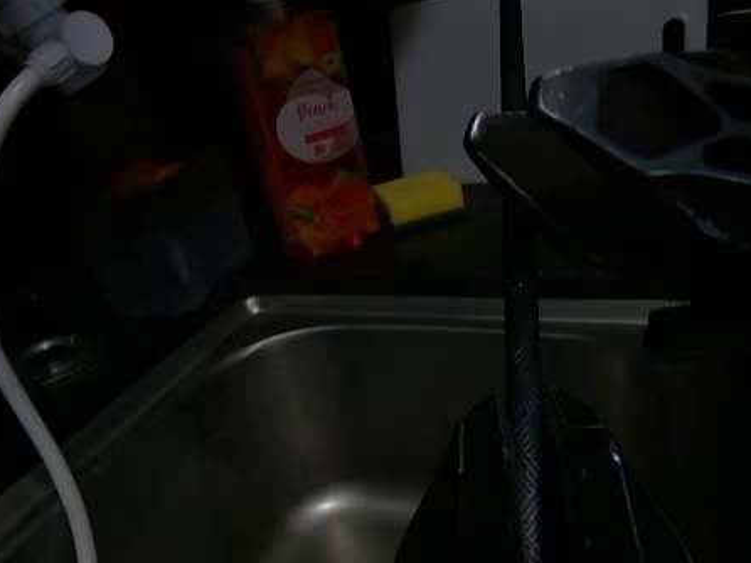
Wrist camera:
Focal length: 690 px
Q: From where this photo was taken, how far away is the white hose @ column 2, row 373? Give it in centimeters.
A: Looks like 38.5cm.
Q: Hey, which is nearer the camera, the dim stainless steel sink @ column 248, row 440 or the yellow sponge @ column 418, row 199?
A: The dim stainless steel sink, by the look of it.
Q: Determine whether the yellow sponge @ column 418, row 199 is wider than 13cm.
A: No.
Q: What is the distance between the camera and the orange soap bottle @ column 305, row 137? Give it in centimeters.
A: It's 55.9cm away.
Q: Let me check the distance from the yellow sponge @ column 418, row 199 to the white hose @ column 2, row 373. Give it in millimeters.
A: That's roughly 363mm.
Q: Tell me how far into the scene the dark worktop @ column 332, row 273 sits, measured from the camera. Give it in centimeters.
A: Looks like 57.8cm.
